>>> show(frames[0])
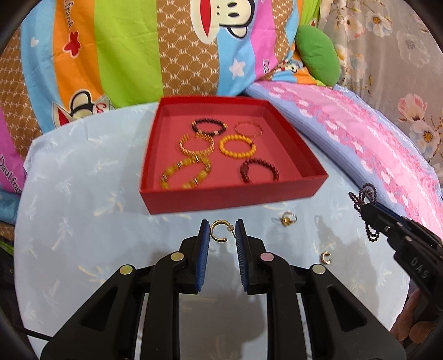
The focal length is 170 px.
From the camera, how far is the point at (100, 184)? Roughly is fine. Around 21 cm
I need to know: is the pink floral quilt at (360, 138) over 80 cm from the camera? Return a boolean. False
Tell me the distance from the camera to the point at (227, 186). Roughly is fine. Around 17 cm
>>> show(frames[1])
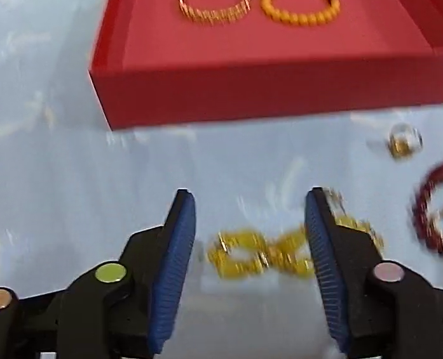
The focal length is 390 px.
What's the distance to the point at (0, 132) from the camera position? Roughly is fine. Around 23 cm
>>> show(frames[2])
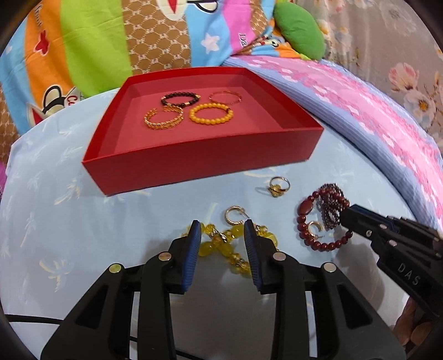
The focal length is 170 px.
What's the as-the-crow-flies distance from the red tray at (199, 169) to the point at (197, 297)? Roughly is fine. Around 11 cm
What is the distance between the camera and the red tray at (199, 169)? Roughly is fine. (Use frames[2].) Around 15 cm
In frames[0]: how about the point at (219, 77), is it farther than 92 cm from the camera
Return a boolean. False
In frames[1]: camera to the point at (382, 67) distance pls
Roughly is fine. Around 20 cm
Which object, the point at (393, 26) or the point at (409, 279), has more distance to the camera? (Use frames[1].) The point at (393, 26)
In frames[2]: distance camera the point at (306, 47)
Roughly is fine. Around 53 cm
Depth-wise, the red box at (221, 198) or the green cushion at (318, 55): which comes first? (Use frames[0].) The red box
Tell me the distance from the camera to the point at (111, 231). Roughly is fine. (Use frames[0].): Around 17 cm
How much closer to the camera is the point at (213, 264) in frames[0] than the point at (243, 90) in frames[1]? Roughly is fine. 4 cm
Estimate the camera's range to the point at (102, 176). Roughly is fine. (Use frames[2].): Around 12 cm
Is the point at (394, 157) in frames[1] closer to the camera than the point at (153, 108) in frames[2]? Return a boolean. True
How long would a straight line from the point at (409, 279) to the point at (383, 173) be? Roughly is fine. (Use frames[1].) Around 15 cm
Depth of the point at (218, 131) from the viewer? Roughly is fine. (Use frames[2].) Around 22 cm
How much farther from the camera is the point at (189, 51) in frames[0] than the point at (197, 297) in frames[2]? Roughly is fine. 20 cm
